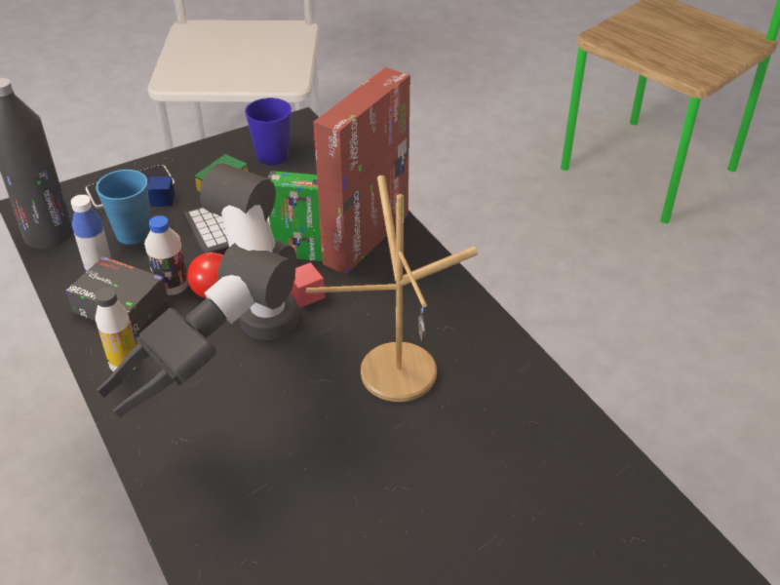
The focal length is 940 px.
Prompt: Report the depth value at the cube located at (307,280). Answer in a sentence.
Response: The range from the camera to the cube located at (307,280) is 1.56 meters.

Prompt: How long would a straight line from the cube located at (307,280) to the cup located at (127,210) be? Reply in plain English.
Response: Straight-line distance, the cube located at (307,280) to the cup located at (127,210): 0.35 meters.

Prompt: What is the Euclidean distance between point (311,277) and the bottle located at (89,232)? Answer in a sentence.
Response: A straight line from point (311,277) to the bottle located at (89,232) would be 0.38 meters long.

Prompt: Point (208,231) and point (448,99): distance? Answer in a sentence.
Response: A straight line from point (208,231) to point (448,99) would be 1.83 meters long.

Prompt: how much further is point (33,301) than the bottle located at (89,232) from the cam
Answer in a sentence.
Response: The extra depth of point (33,301) over the bottle located at (89,232) is 1.02 meters.

Prompt: I'd like the distance from the camera to the cup located at (127,210). Answer in a sentence.
Response: The distance from the camera to the cup located at (127,210) comes out to 1.64 meters.

